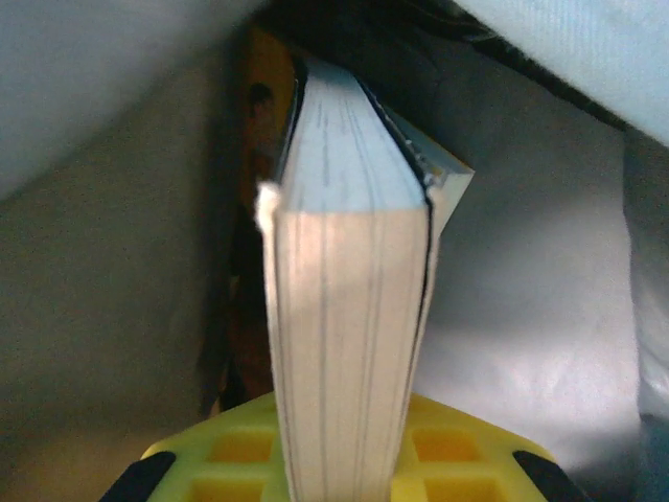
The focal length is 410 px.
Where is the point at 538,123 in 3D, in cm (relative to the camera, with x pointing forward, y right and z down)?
(16.0, 8.0, -5.2)

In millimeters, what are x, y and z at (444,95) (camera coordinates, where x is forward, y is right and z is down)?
(193, 51, -76)

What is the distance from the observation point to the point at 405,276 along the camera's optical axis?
47mm

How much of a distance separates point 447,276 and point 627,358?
0.081 meters

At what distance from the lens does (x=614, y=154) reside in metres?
0.141

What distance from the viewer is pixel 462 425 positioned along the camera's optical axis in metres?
0.071

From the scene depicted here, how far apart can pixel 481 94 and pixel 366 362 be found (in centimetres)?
16.4

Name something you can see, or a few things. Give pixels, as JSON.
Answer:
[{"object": "yellow book", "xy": [261, 115]}]

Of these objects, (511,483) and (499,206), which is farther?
(499,206)

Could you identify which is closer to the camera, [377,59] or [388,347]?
[388,347]

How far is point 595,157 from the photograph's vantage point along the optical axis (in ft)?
0.479

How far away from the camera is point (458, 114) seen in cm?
18.8

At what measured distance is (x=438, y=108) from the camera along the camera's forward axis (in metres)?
0.197

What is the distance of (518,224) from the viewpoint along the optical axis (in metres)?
0.174

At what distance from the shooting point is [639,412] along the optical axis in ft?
0.493

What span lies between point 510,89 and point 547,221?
0.185 ft

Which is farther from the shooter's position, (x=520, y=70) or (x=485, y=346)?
(x=485, y=346)

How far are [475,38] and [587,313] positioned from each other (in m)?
0.125
